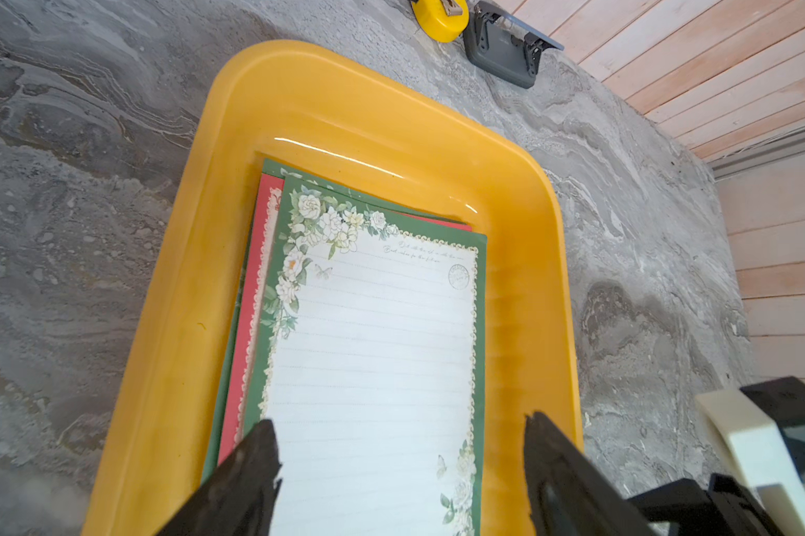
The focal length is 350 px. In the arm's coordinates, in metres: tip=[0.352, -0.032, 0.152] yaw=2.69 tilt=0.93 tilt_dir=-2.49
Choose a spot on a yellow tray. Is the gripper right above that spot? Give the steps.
Yellow tray: pixel (301, 107)
Spot straight below the gripper: (286, 393)
Offset right in the image: about -0.012 m, ignoring height (the point only appears right of the landing spot because of the viewpoint)
Offset up in the image: about 0.156 m
Image right, in the arm's axes = (cos(yaw), sin(yaw)) = (cos(2.69), sin(2.69)) = (-0.900, 0.436)
Image up, in the arm's axes = (-sin(yaw), cos(yaw)) = (-0.436, -0.900)
Move = offset right * image right + offset up * image up = -0.012 * (-0.900, 0.436) + 0.156 * (-0.436, -0.900) = (-0.057, -0.146) m
Target = tip + move = (0.352, -0.032) + (-0.057, -0.146) = (0.295, -0.178) m
Length of the move = sqrt((-0.057)^2 + (-0.146)^2) = 0.157 m
Lined up (within 0.02 m)? 0.157 >= 0.02, so no
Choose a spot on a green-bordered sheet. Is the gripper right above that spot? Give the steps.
Green-bordered sheet: pixel (367, 380)
Spot straight below the gripper: (286, 393)
Offset right in the image: about 0.051 m
Offset up in the image: about 0.005 m
Image right, in the arm's axes = (cos(yaw), sin(yaw)) = (cos(2.69), sin(2.69)) = (-0.900, 0.436)
Image up, in the arm's axes = (-sin(yaw), cos(yaw)) = (-0.436, -0.900)
Move = offset right * image right + offset up * image up = 0.051 * (-0.900, 0.436) + 0.005 * (-0.436, -0.900) = (-0.048, 0.018) m
Target = tip + move = (0.352, -0.032) + (-0.048, 0.018) = (0.304, -0.014) m
Length of the move = sqrt((-0.048)^2 + 0.018^2) = 0.051 m
Lined up (within 0.02 m)? 0.051 >= 0.02, so no
